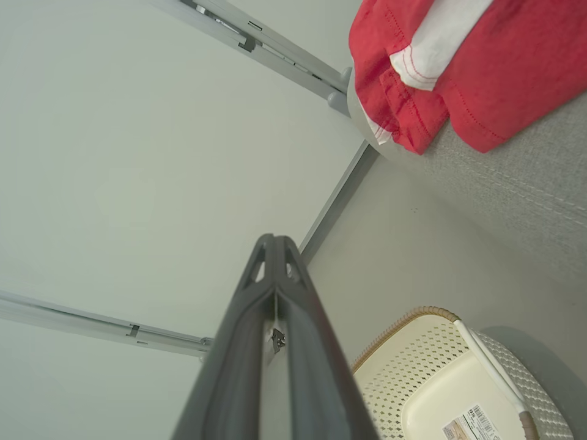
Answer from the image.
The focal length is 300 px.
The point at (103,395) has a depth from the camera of 78 centimeters.
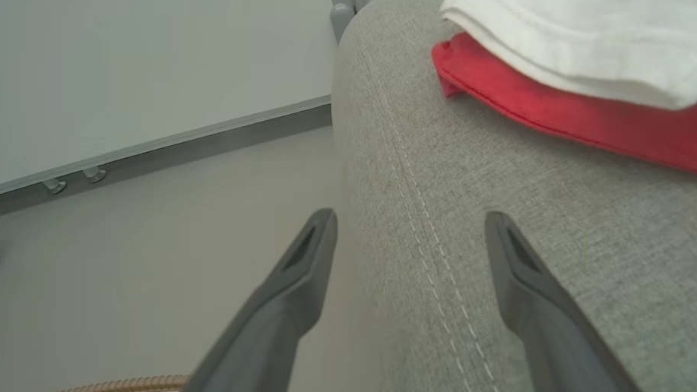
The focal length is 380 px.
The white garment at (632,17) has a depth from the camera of 10 centimeters.
